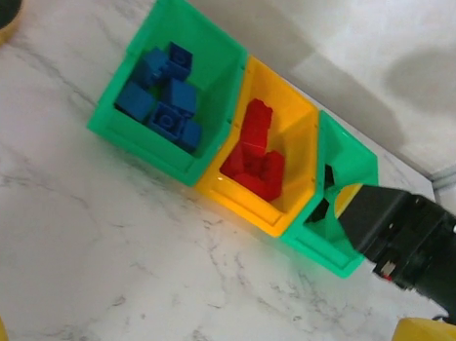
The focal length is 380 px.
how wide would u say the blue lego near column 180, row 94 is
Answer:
0.040 m
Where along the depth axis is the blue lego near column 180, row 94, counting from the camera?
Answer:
0.424 m
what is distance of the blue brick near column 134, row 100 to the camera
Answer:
0.385 m
